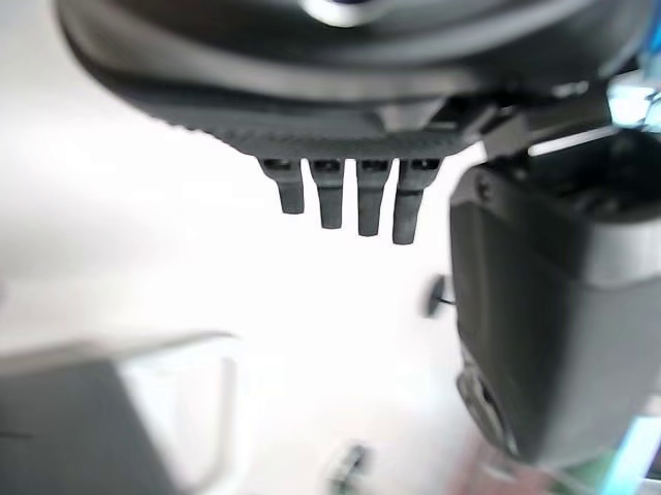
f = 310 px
Question: Distance of the spot at pixel (305, 283) from the lens (centimetres)?
Answer: 94.4 centimeters

Question: Seen from the camera, which is farther off, the spot at pixel (163, 318) or the spot at pixel (317, 126)?
Answer: The spot at pixel (163, 318)

Question: How far away from the viewer does the spot at pixel (471, 230) sit (centimetres)?
Answer: 10.8 centimeters

Question: Depth difference? the spot at pixel (233, 286) vs. the spot at pixel (468, 239). [centimetres]
Answer: 67.1 centimeters

Question: What's the z-distance of the spot at pixel (496, 303) from the camera (centimetres)?
Answer: 11.3 centimeters

